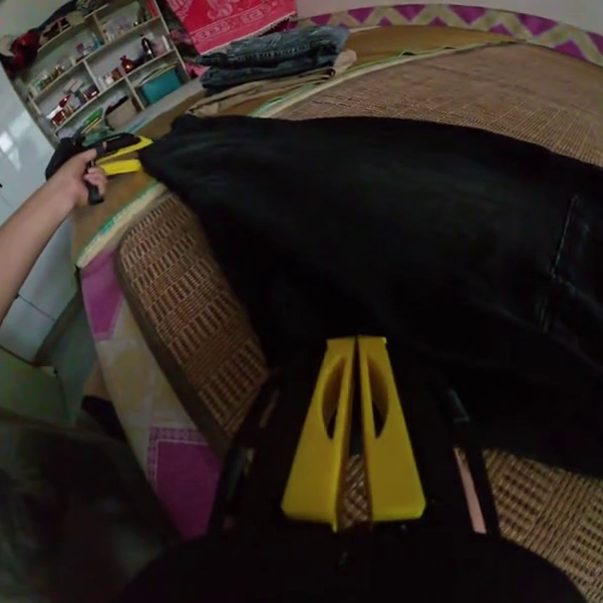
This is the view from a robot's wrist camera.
Please report the distance between the lens and the point at (429,168).
=> roughly 24.0 cm
I'd like the distance from the camera to the point at (413,141).
=> roughly 27.8 cm
what is distance of the point at (438,156) to the camera
=> roughly 25.1 cm
How far back from the lens is the point at (289,111)?
=> roughly 45.8 cm
